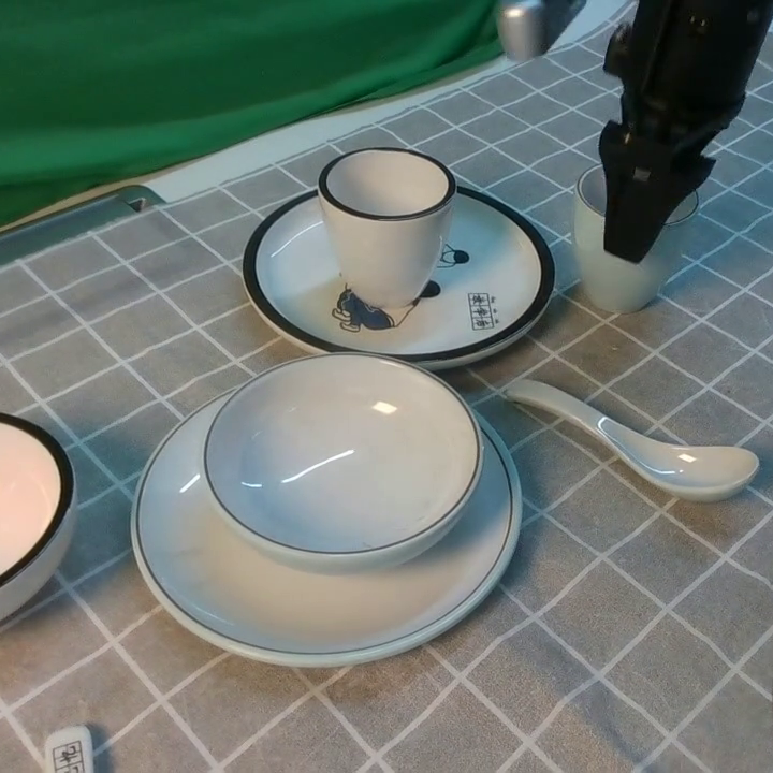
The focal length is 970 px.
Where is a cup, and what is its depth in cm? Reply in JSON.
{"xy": [388, 189], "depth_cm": 56.7}
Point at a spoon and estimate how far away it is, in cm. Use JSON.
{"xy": [702, 473], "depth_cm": 49.9}
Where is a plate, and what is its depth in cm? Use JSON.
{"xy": [478, 309], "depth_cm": 59.4}
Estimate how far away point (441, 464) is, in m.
0.460
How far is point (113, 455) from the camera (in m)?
0.493
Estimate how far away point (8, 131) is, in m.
0.598
